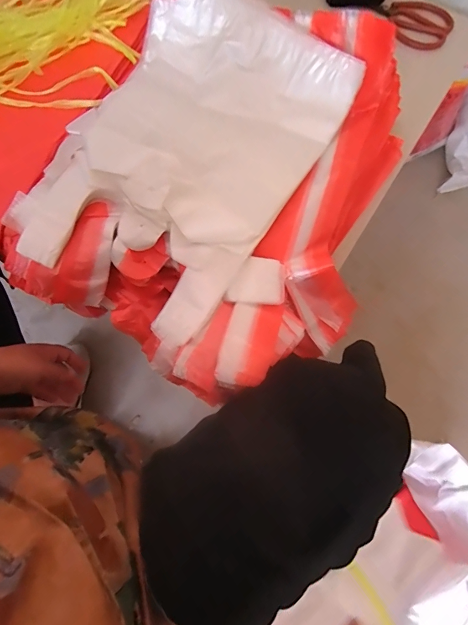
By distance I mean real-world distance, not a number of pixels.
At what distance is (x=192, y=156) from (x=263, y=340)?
9.63 inches

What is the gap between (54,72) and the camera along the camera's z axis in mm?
587

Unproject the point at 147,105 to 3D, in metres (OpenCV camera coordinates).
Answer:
(-0.113, -0.270, 0.457)

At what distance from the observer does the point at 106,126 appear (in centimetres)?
45.0

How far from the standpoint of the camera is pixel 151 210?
1.376ft

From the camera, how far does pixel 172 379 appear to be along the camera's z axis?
0.45m

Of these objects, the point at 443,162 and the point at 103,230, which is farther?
the point at 443,162

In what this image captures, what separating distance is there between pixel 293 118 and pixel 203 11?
0.567 ft

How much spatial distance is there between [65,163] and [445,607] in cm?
81.4

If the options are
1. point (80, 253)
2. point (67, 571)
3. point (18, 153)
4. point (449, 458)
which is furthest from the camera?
point (449, 458)

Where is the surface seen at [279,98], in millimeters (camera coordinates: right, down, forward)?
(58, -276, 456)

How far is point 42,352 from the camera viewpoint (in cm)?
53.0

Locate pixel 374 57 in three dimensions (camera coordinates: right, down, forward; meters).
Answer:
(0.161, -0.293, 0.404)

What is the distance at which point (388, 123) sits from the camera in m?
0.50

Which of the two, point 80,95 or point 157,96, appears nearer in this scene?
point 157,96

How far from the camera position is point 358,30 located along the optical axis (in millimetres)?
399

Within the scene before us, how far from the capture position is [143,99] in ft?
1.51

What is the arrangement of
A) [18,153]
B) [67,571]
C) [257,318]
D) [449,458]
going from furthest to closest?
[449,458], [18,153], [257,318], [67,571]

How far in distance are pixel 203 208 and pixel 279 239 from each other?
99 mm

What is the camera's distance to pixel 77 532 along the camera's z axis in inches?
11.85

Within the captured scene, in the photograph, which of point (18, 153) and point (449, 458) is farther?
point (449, 458)

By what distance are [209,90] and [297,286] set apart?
0.29 meters

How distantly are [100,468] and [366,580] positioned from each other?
375 millimetres
